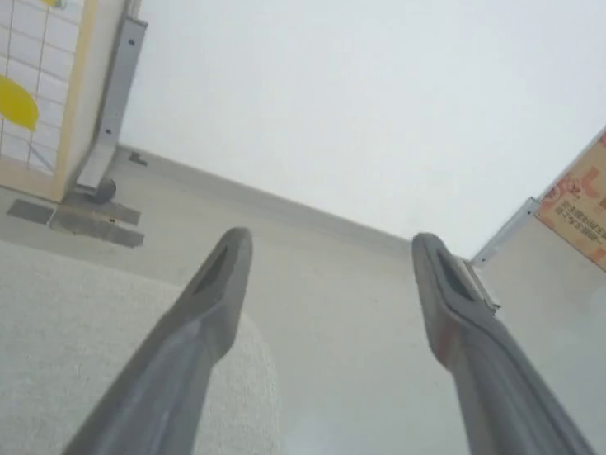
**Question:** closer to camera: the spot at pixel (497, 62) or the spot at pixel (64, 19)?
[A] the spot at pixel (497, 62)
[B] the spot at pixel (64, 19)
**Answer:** [B] the spot at pixel (64, 19)

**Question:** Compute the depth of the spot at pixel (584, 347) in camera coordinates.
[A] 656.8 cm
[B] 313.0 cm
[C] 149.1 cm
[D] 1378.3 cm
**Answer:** [C] 149.1 cm

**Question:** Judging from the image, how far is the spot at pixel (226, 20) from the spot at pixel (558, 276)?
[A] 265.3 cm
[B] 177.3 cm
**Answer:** [B] 177.3 cm

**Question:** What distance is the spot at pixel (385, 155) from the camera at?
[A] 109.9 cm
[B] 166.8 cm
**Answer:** [A] 109.9 cm

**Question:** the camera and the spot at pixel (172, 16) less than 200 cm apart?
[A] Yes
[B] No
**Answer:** [A] Yes

